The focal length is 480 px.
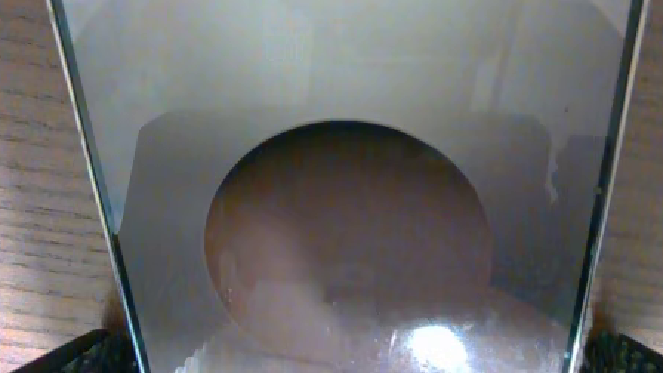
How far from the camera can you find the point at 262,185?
0.077 meters

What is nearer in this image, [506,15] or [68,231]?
[506,15]

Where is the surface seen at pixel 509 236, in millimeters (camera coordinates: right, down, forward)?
(29, 8, 77)

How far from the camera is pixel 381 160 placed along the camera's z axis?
0.074 meters

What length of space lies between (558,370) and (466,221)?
0.124ft

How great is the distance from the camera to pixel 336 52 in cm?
6.7

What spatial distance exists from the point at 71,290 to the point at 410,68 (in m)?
0.075

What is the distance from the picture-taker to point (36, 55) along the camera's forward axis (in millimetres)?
76

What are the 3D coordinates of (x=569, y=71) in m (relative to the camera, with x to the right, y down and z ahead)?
(0.034, -0.016, 0.066)

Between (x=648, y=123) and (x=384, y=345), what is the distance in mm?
59

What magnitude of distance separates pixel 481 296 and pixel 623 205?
0.095 feet

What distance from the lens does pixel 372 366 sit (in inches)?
3.55

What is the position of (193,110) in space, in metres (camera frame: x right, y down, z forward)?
(-0.020, -0.011, 0.072)

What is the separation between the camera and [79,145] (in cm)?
8.1

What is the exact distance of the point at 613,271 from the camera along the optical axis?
0.084 meters

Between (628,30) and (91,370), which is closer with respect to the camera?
(628,30)

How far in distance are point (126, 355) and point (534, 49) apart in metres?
0.093

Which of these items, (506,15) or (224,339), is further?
(224,339)

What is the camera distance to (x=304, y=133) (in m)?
0.073

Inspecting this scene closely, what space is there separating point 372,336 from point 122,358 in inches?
1.99

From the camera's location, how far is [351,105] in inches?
2.76
